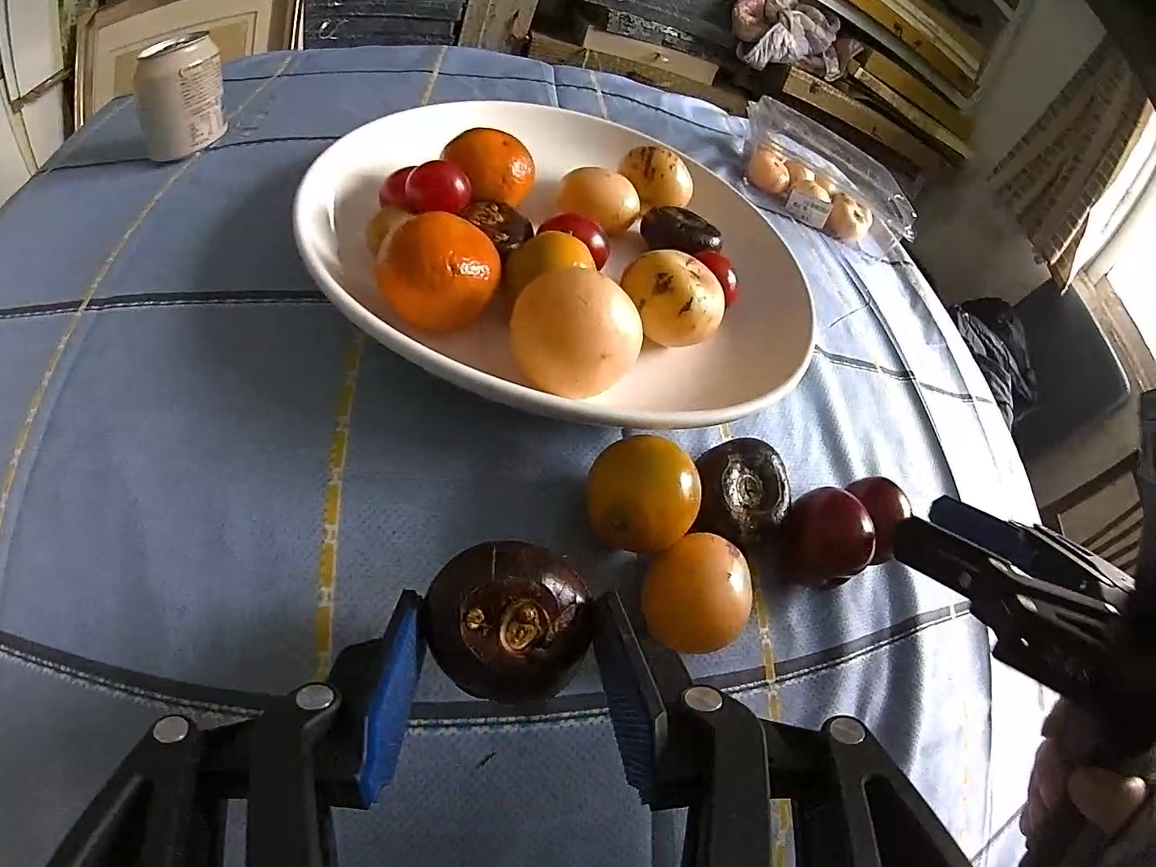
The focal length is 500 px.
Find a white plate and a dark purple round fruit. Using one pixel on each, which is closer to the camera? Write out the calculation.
White plate: pixel (735, 373), depth ≈ 19.8 cm
Dark purple round fruit: pixel (506, 611), depth ≈ 10.7 cm
Compare the depths: 10.7 < 19.8
Answer: dark purple round fruit
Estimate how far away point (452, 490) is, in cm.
16.8
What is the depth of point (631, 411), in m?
0.148
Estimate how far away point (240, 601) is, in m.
0.138
